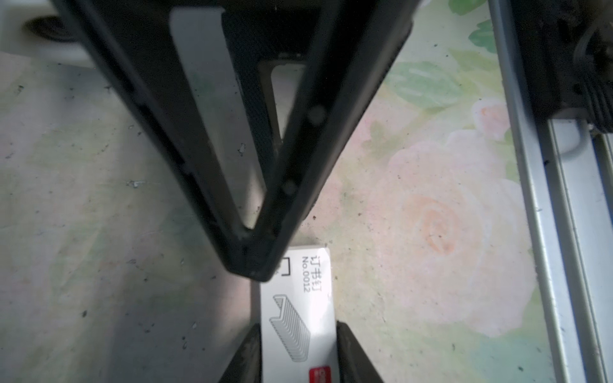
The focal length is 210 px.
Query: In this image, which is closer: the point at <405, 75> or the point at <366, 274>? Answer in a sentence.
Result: In the depth comparison of the point at <405, 75> and the point at <366, 274>, the closer one is the point at <366, 274>.
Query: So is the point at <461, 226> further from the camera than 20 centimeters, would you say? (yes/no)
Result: no
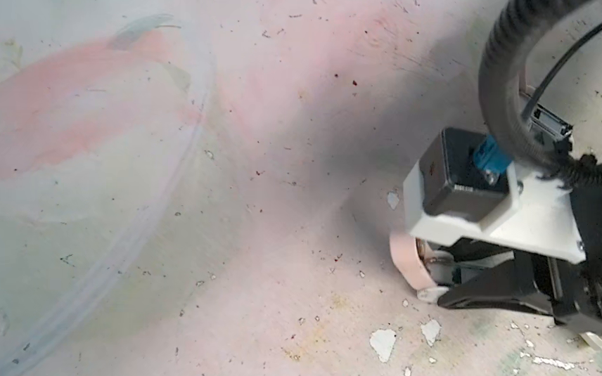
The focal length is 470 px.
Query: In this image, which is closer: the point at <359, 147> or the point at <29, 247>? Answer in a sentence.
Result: In the depth comparison of the point at <359, 147> and the point at <29, 247>, the closer one is the point at <29, 247>.
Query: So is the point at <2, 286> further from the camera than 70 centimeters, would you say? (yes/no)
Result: no
